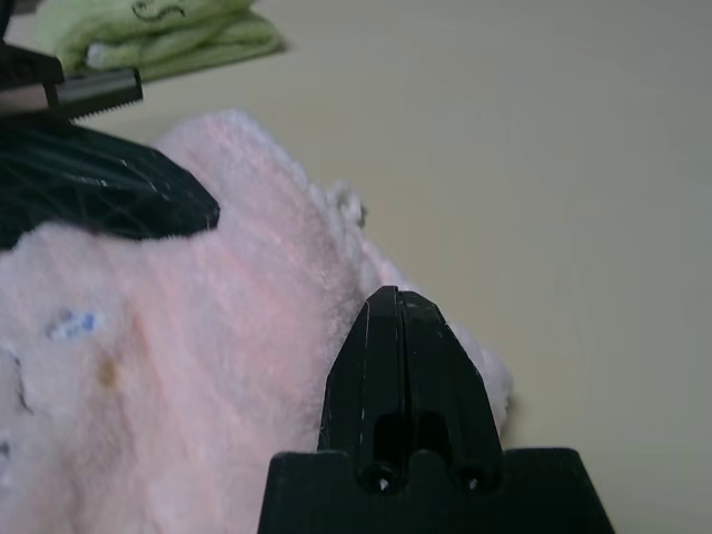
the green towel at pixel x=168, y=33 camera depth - 328 mm
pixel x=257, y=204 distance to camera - 150 mm
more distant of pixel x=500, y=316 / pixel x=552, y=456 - pixel x=500, y=316
